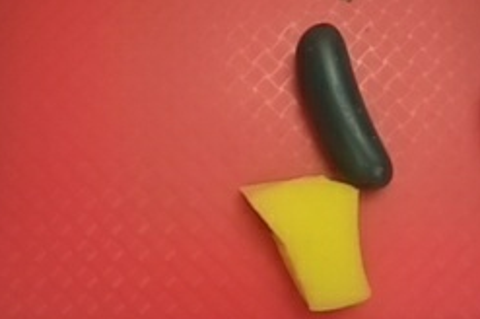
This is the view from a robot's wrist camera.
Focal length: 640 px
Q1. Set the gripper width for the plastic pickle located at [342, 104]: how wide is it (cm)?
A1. Something like 2.4 cm.

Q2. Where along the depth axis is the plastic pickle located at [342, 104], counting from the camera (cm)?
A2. It's about 26.0 cm away.

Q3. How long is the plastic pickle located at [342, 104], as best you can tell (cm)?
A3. I make the plastic pickle located at [342, 104] about 7.0 cm.

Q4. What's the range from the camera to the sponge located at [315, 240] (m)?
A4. 0.249 m or so.

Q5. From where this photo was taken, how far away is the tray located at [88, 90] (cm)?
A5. 28.1 cm from the camera.

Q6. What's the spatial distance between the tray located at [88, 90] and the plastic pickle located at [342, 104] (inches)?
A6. approx 4.4 in

